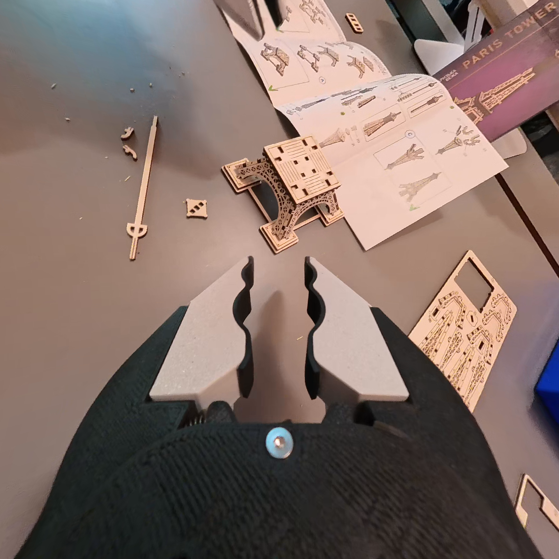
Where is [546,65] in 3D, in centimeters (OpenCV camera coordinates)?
(25.1, -20.1, 22.0)

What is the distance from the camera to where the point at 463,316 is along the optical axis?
24.2cm

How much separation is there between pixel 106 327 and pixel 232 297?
0.10 meters

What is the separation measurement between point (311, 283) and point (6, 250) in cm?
17.3

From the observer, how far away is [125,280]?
150 mm

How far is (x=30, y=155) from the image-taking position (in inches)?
5.89

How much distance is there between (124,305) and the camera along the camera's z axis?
146mm

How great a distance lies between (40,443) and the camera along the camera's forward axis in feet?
0.39

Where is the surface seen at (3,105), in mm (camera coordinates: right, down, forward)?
(-178, -113, 152)

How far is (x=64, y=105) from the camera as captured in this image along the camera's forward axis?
165 millimetres

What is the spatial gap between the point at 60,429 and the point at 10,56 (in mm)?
245

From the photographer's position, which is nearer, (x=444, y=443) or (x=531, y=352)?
(x=444, y=443)

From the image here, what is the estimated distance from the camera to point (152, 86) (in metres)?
0.19

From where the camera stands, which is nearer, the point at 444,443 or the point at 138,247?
the point at 444,443

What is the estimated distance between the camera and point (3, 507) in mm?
108

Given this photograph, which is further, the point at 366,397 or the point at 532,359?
the point at 532,359

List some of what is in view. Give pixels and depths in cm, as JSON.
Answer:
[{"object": "small square wooden plate", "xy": [196, 208], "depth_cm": 17.8}, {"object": "open instruction sheet", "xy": [393, 145], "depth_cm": 23.3}, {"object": "laser-cut part sheet", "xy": [465, 332], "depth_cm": 23.7}]

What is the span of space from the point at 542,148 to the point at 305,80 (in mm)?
1930
